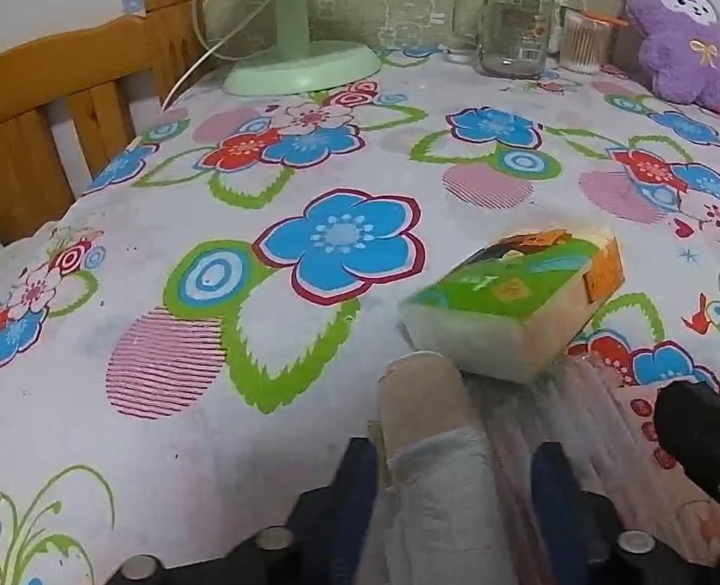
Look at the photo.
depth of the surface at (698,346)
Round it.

6 in

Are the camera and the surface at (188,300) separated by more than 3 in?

yes

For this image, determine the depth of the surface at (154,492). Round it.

5 in

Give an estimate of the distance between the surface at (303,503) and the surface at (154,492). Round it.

3 in

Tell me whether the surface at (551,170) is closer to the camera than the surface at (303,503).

no

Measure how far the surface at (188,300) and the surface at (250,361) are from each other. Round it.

2 in

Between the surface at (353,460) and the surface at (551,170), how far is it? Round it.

9 in

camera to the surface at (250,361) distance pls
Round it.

7 in

